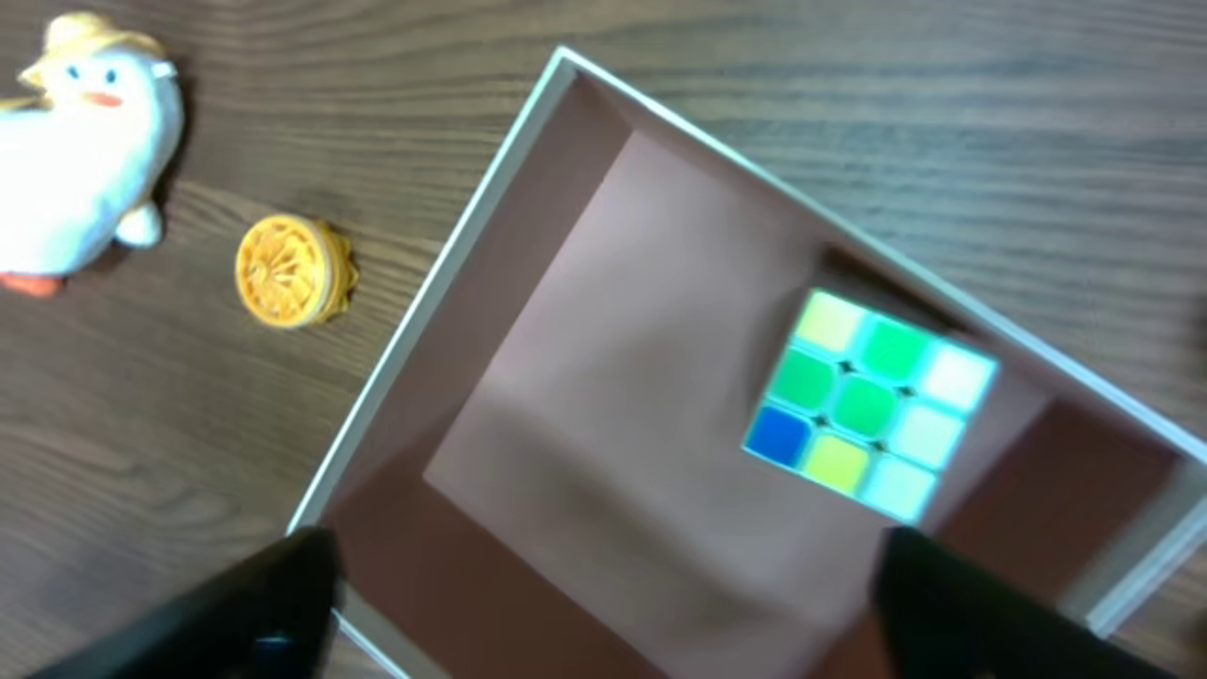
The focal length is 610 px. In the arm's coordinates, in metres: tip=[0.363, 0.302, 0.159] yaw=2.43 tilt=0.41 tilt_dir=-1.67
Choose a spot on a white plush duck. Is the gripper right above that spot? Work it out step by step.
White plush duck: pixel (85, 144)
Going straight down, the gripper lands at: (696, 384)
Offset right in the picture: about -0.277 m
Offset up in the picture: about 0.103 m
Picture right, in the arm's axes = (cos(yaw), sin(yaw)) = (cos(2.43), sin(2.43)) = (-0.757, 0.653)
Picture up, in the arm's axes = (-sin(yaw), cos(yaw)) = (-0.653, -0.757)
Move = offset right * picture right + offset up * picture up = -0.277 * (-0.757, 0.653) + 0.103 * (-0.653, -0.757) = (0.142, -0.259) m
Goal = tip + move = (0.363, 0.302) + (0.142, -0.259) = (0.505, 0.043) m
Length of the move = sqrt(0.142^2 + (-0.259)^2) = 0.295 m
Lined up (within 0.02 m)? 0.295 >= 0.02, so no
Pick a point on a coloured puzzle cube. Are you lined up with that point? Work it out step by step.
Coloured puzzle cube: pixel (877, 387)
Going straight down, the gripper lands at: (696, 384)
Offset right in the picture: about 0.059 m
Offset up in the picture: about 0.011 m
Picture right, in the arm's axes = (cos(yaw), sin(yaw)) = (cos(2.43), sin(2.43)) = (-0.757, 0.653)
Picture up, in the arm's axes = (-sin(yaw), cos(yaw)) = (-0.653, -0.757)
Move = offset right * picture right + offset up * picture up = 0.059 * (-0.757, 0.653) + 0.011 * (-0.653, -0.757) = (-0.052, 0.030) m
Goal = tip + move = (0.363, 0.302) + (-0.052, 0.030) = (0.311, 0.332) m
Length of the move = sqrt((-0.052)^2 + 0.030^2) = 0.060 m
Lined up (within 0.02 m)? 0.060 >= 0.02, so no
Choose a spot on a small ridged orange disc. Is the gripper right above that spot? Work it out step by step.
Small ridged orange disc: pixel (295, 272)
Going straight down, the gripper lands at: (696, 384)
Offset right in the picture: about -0.180 m
Offset up in the picture: about 0.044 m
Picture right, in the arm's axes = (cos(yaw), sin(yaw)) = (cos(2.43), sin(2.43)) = (-0.757, 0.653)
Picture up, in the arm's axes = (-sin(yaw), cos(yaw)) = (-0.653, -0.757)
Move = offset right * picture right + offset up * picture up = -0.180 * (-0.757, 0.653) + 0.044 * (-0.653, -0.757) = (0.108, -0.151) m
Goal = tip + move = (0.363, 0.302) + (0.108, -0.151) = (0.471, 0.151) m
Length of the move = sqrt(0.108^2 + (-0.151)^2) = 0.186 m
Lined up (within 0.02 m)? 0.186 >= 0.02, so no
